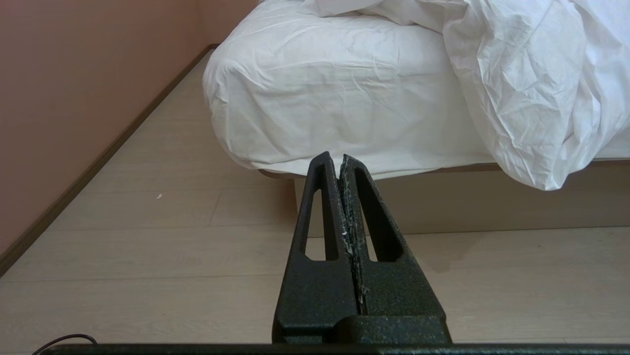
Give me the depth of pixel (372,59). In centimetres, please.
62.8 cm
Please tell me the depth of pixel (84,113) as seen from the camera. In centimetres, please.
125.6 cm
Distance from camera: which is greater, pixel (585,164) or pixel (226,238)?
Pixel (226,238)
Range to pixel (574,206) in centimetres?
90.9 cm
